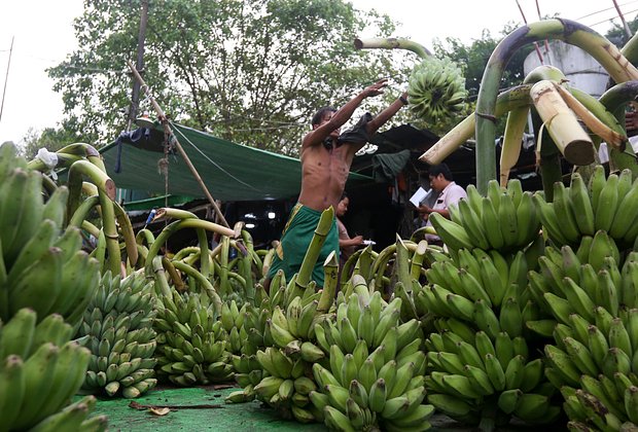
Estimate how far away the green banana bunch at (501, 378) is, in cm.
141.1
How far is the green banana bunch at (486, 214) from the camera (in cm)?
154.6
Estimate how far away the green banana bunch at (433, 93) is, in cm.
204.3
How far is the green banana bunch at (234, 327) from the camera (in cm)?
254.5
